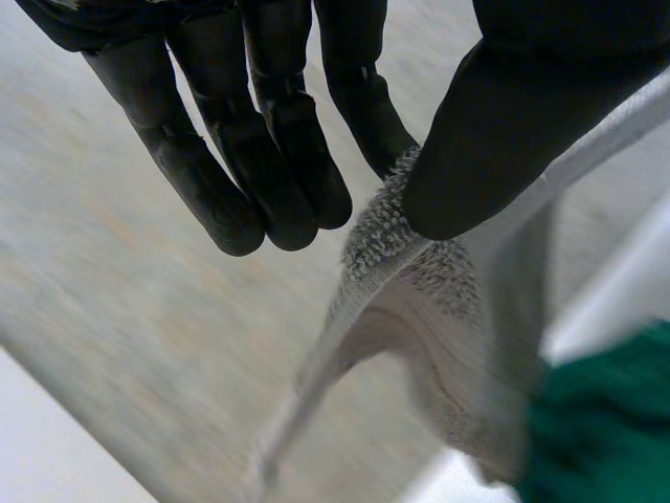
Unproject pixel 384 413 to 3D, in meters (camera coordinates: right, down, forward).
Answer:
(0.072, 0.234, 0.604)

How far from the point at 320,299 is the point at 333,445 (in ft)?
0.701

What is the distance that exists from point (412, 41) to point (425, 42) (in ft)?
0.068

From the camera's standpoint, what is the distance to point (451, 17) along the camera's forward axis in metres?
0.667

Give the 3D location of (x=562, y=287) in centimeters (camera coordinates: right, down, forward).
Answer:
(35.6, 5.1, 64.2)

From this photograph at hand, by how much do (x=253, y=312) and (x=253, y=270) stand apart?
0.062 meters

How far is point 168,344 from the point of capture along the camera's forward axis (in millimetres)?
606

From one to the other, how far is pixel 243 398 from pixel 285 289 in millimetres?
170

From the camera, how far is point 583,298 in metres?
0.643

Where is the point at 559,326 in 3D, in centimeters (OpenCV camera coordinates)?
(34.8, 11.1, 63.6)

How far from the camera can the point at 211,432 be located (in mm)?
596

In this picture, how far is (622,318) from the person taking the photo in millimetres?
639

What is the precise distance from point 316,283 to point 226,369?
0.596 feet

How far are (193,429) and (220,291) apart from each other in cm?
20.3

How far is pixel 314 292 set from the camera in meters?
0.613

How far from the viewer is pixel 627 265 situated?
653mm

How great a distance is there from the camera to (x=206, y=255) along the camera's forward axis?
0.619m

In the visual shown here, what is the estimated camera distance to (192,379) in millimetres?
601
